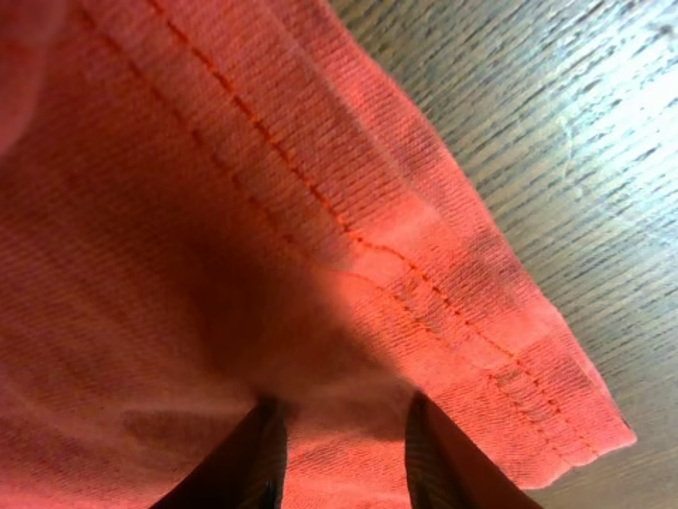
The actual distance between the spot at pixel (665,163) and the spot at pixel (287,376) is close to 0.071 meters.
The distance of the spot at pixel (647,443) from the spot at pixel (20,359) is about 0.146 meters.
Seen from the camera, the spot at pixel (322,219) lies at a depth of 0.067 meters.
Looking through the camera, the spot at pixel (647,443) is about 0.120 meters away.
